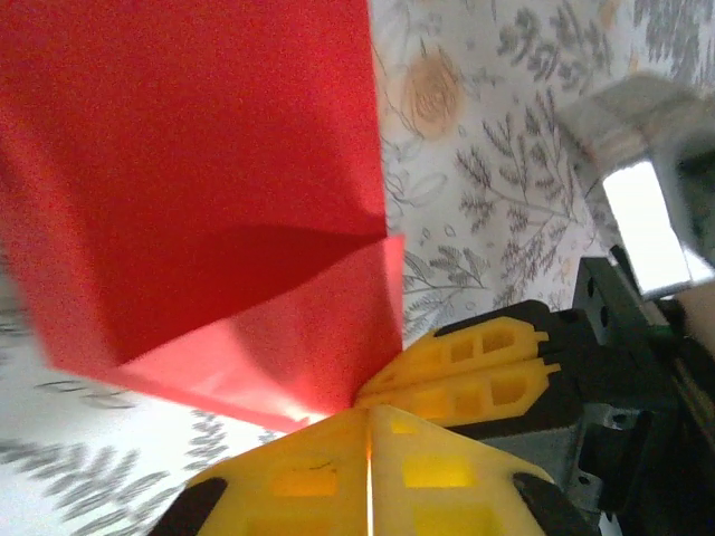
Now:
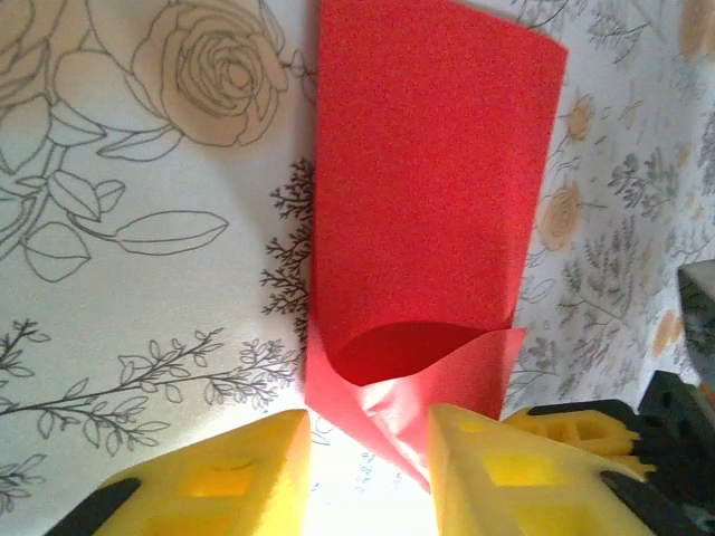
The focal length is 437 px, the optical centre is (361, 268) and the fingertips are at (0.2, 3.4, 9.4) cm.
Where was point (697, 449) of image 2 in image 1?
[616, 335]
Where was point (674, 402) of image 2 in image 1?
[596, 289]
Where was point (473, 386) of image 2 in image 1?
[359, 315]
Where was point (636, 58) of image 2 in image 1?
out of view
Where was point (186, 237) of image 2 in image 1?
out of view
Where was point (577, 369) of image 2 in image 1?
[515, 278]
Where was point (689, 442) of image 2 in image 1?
[609, 329]
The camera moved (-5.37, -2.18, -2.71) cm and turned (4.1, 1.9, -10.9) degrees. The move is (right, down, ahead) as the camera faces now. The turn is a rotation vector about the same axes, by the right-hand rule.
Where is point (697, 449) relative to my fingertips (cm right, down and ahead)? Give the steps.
Match in image 1: (616, 335)
Lens distortion: small
Corrected for the turn = (616, 335) rotated by (-4.1, -1.9, 10.9) degrees = (581, 412)
Parallax in x = 581 − 697 = -116 px
Pixels from centre = 581 − 361 = 220 px
Depth = (focal length × move right − pixels from centre × move ahead) / parallax = (437 × (-5.37) − 220 × (-2.71)) / (-116) = (-2346.69 − (-596.2)) / (-116) = -1750.49 / (-116) = 15.1 cm
Right of the camera ≈ 11.8 cm
Down from the camera ≈ 6.3 cm
Offset = (right, down, depth) − fingertips = (11.8, 6.3, 15.1) − (0.2, 3.4, 9.4) = (11.6, 2.9, 5.7) cm
Would the fingertips close on that exact spot? no
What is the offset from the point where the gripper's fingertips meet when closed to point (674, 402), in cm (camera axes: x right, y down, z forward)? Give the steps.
Match in image 1: (596, 289)
Lens distortion: small
Corrected for the turn = (596, 289) rotated by (-4.1, -1.9, 10.9) degrees = (569, 362)
Parallax in x = 569 − 674 = -105 px
Pixels from centre = 569 − 361 = 208 px
Depth = (focal length × move right − pixels from centre × move ahead) / parallax = (437 × (-5.37) − 208 × (-2.71)) / (-105) = (-2346.69 − (-563.68)) / (-105) = -1783.01 / (-105) = 17.0 cm
Right of the camera ≈ 12.4 cm
Down from the camera ≈ 5.3 cm
Offset = (right, down, depth) − fingertips = (12.4, 5.3, 17.0) − (0.2, 3.4, 9.4) = (12.2, 1.9, 7.6) cm
Would the fingertips close on that exact spot? no
